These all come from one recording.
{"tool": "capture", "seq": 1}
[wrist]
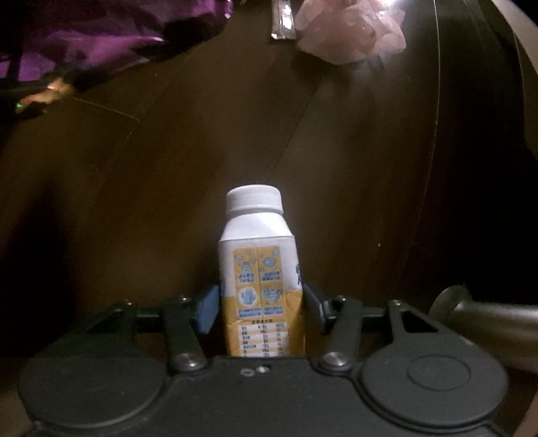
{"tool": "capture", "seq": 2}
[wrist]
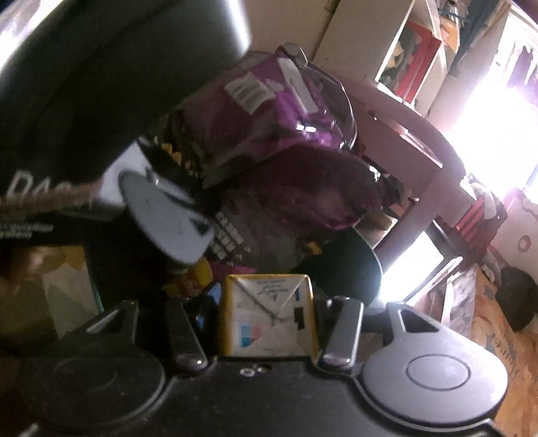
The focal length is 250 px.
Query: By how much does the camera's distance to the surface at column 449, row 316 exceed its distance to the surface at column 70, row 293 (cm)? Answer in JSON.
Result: {"value_cm": 52.1}
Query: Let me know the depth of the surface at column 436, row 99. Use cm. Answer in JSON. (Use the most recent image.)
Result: {"value_cm": 118.3}
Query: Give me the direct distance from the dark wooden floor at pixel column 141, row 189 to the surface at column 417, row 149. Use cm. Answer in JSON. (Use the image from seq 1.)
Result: {"value_cm": 27.8}
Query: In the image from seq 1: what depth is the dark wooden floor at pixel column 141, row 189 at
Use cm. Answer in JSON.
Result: {"value_cm": 20.0}
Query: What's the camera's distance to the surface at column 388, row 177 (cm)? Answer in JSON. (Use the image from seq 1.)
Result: {"value_cm": 22.0}
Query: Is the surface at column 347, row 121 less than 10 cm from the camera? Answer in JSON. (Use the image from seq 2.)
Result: {"value": false}
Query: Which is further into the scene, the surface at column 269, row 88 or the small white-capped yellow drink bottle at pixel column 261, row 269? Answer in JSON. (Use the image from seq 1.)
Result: {"value": "surface at column 269, row 88"}
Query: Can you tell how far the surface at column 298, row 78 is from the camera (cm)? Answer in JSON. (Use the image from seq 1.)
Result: {"value_cm": 21.8}
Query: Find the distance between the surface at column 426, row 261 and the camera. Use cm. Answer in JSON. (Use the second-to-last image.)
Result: {"value_cm": 22.8}
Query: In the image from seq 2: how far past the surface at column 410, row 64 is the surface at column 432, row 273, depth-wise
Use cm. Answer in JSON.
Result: {"value_cm": 47.3}
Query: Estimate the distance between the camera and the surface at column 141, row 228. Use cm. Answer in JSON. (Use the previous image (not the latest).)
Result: {"value_cm": 19.8}
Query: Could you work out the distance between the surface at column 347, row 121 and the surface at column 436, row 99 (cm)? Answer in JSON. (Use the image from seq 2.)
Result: {"value_cm": 147.1}
